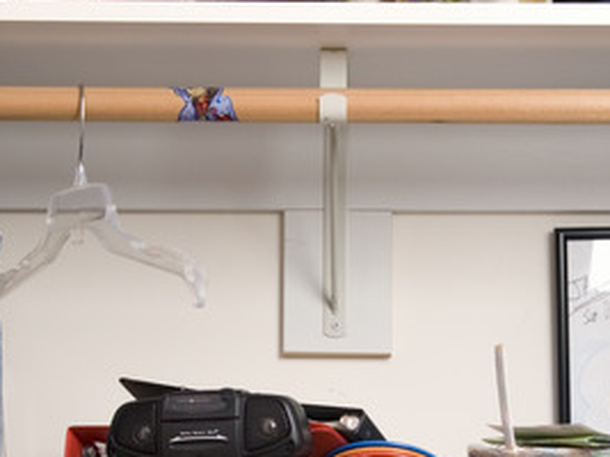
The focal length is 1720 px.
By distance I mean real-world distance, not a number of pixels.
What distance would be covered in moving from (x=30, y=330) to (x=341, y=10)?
23.6 inches

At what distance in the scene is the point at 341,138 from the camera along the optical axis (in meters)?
2.12

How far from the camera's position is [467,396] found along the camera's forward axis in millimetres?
2173

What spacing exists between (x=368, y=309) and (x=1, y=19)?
1.92 feet

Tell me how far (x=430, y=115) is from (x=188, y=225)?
0.41 m

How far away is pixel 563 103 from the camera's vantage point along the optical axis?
1943 millimetres

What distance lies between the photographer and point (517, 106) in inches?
76.5

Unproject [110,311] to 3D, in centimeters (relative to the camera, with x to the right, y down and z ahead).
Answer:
(-25, 11, 220)

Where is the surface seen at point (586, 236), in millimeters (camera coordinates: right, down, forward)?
(357, 10, 2186)

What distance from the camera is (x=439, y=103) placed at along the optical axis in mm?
1943

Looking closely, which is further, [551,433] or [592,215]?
[592,215]

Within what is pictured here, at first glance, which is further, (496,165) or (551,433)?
(496,165)

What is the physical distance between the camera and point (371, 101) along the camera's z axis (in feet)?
6.39

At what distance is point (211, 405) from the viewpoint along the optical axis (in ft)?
5.70

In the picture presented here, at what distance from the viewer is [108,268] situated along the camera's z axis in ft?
7.25

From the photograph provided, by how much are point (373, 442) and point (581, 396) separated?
1.30 ft

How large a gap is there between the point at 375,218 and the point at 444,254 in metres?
0.10

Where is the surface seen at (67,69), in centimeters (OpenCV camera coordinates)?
(-29, -20, 214)

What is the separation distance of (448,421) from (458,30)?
51cm

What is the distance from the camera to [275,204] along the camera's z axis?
220 centimetres
